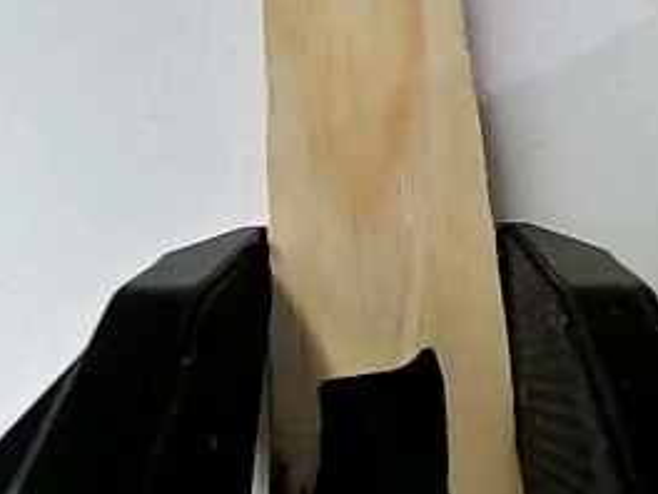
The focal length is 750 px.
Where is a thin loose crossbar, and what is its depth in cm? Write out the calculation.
Pixel: (367, 36)
Endpoints: (268, 110), (477, 96)
Apparent size = √((477 - 268)² + (110 - 96)²) = 209 px
Actual size ≈ 2.8 cm
Depth = focal length × actual size / apparent size = 750 × 2.8 / 209 = 10.0 cm
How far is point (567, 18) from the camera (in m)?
0.121
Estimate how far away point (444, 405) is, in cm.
8.6
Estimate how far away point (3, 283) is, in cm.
10.6
